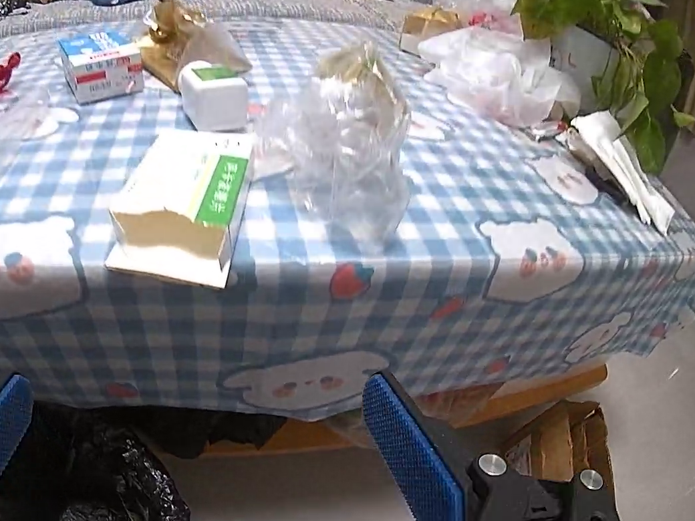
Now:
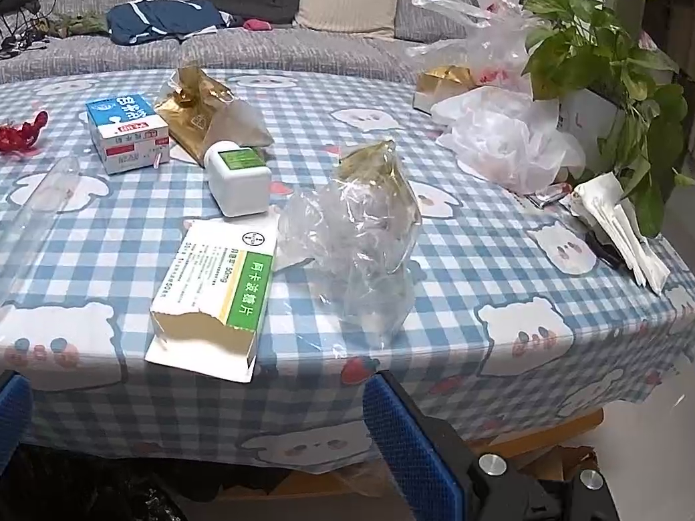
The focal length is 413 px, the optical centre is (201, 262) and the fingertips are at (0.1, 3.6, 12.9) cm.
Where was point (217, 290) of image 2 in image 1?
[185, 188]
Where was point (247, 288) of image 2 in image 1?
[219, 186]
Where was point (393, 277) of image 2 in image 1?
[383, 174]
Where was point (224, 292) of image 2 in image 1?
[193, 190]
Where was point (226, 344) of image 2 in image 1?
[196, 249]
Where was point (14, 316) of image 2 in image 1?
out of view
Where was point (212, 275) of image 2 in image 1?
[181, 176]
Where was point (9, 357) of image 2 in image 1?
out of view
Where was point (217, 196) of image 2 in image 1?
[191, 114]
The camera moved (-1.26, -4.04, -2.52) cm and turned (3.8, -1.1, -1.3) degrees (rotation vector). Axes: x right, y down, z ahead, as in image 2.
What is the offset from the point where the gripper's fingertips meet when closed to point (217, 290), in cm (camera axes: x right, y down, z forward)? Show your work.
Same point in image 1: (185, 188)
Lens distortion: small
With the camera's turn undone = (185, 188) rotated by (-3.8, 1.1, 1.3) degrees = (194, 216)
Shift in y = 216 − 290 = -74 px
Pixels from centre = 216 − 262 = -46 px
Depth = (focal length × move down − pixels from centre × move ahead) / shift = (413 × (-4.04) − (-46) × (-2.52)) / (-74) = (-1668.52 − 115.92) / (-74) = -1784.44 / (-74) = 24.1 cm
Right of the camera = (x − centre x) × depth / focal length = (217 − 201) × 24.1 / 413 = 0.9 cm
Down from the camera = (y − centre y) × depth / focal length = (290 − 262) × 24.1 / 413 = 1.6 cm
From the fingertips = (right, down, depth) − fingertips = (0.9, 1.6, 24.1) − (0.1, 3.6, 12.9) = (0.8, -2.0, 11.2) cm
Between the fingers? no
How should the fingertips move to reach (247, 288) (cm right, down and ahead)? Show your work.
Same point in image 1: (219, 186)
Lens distortion: small
With the camera's turn undone = (219, 186) rotated by (-3.8, 1.1, 1.3) degrees = (228, 214)
Shift in y = 214 − 288 = -74 px
Pixels from centre = 214 − 262 = -48 px
Depth = (focal length × move down − pixels from centre × move ahead) / shift = (413 × (-4.04) − (-48) × (-2.52)) / (-74) = (-1668.52 − 120.96) / (-74) = -1789.48 / (-74) = 24.2 cm
Right of the camera = (x − centre x) × depth / focal length = (247 − 201) × 24.2 / 413 = 2.7 cm
Down from the camera = (y − centre y) × depth / focal length = (288 − 262) × 24.2 / 413 = 1.5 cm
From the fingertips = (right, down, depth) − fingertips = (2.7, 1.5, 24.2) − (0.1, 3.6, 12.9) = (2.6, -2.1, 11.3) cm
Between the fingers? no
